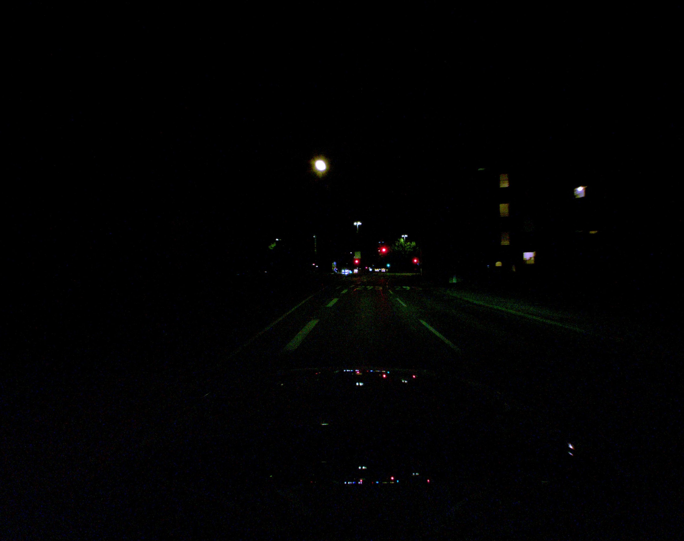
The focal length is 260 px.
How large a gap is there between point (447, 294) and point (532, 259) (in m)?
15.4

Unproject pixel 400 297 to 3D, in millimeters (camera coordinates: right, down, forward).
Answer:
(2948, 1544, 14101)

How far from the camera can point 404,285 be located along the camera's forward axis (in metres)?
24.4

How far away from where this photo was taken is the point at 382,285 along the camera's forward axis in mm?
25401

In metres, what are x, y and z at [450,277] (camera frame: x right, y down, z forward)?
(10.31, 0.84, 25.55)

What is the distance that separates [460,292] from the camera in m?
15.3

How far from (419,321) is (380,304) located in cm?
403

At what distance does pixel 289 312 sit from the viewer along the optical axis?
9251mm

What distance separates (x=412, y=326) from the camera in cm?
680

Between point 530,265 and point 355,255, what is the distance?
4255cm

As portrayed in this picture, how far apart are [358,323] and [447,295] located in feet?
29.9

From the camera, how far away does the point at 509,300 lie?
11.1 metres

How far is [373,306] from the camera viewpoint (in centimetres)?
1071

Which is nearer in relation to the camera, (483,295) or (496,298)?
(496,298)

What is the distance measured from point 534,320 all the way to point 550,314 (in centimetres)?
66

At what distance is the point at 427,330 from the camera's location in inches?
249

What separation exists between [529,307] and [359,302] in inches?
259

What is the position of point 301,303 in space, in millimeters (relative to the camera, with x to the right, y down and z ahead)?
(-2077, 1535, 11673)

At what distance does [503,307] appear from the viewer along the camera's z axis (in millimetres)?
9150
